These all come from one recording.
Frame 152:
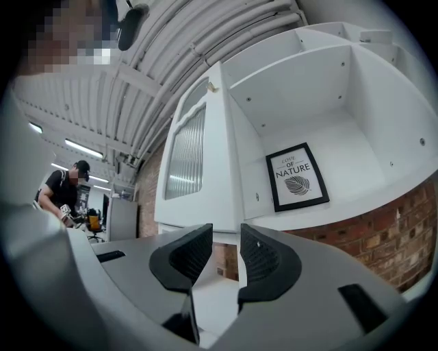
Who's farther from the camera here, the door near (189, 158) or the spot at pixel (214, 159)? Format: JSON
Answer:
{"answer": "door near (189, 158)"}
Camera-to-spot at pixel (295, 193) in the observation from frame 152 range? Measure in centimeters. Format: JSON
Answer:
{"answer_cm": 26.0}
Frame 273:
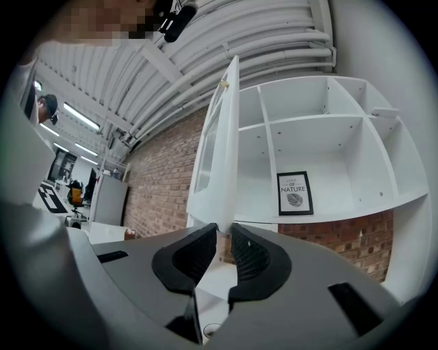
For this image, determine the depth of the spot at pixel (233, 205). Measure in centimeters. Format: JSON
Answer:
{"answer_cm": 12.0}
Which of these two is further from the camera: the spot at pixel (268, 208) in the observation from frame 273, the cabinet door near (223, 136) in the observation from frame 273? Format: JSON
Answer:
{"answer": "spot at pixel (268, 208) in the observation from frame 273"}
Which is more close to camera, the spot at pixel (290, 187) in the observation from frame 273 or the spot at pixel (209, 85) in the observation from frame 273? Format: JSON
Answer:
{"answer": "spot at pixel (290, 187) in the observation from frame 273"}
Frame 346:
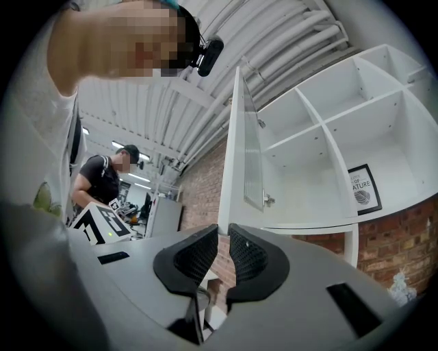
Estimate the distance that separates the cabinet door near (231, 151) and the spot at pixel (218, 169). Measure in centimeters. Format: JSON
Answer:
{"answer_cm": 129.2}
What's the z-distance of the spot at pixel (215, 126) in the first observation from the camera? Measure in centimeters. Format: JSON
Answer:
{"answer_cm": 17.6}
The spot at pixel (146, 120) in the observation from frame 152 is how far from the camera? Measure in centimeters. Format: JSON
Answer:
{"answer_cm": 116.8}
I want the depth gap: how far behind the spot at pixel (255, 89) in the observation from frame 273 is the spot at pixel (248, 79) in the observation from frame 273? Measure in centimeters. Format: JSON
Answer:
{"answer_cm": 43.1}
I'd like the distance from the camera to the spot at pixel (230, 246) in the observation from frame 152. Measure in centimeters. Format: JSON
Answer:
{"answer_cm": 43.0}
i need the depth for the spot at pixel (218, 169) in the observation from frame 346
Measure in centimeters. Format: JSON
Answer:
{"answer_cm": 142.4}
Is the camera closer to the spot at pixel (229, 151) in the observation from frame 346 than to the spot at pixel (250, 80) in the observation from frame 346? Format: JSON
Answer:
{"answer": true}
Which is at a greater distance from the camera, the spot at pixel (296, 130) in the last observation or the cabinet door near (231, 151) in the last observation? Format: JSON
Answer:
{"answer": "spot at pixel (296, 130) in the last observation"}
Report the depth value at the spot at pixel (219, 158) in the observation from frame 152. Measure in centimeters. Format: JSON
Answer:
{"answer_cm": 14.8}
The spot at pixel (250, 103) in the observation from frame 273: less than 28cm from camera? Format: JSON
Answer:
{"answer": false}
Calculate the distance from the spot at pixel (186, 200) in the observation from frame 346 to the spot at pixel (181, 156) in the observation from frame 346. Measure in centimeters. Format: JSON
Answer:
{"answer_cm": 99.4}
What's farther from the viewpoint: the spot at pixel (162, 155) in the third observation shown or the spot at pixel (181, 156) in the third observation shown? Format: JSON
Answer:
{"answer": "spot at pixel (162, 155) in the third observation shown"}
